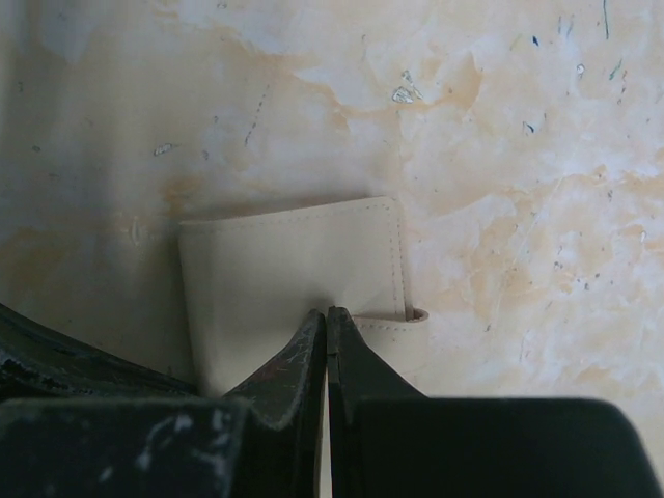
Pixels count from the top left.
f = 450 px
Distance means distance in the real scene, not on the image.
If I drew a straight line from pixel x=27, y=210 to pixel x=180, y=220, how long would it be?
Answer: 4.3 cm
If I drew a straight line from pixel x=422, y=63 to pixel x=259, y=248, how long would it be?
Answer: 9.1 cm
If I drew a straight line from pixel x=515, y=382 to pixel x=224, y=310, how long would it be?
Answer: 13.3 cm
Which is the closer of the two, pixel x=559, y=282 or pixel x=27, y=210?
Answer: pixel x=27, y=210
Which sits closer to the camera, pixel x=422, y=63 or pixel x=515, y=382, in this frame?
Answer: pixel x=422, y=63
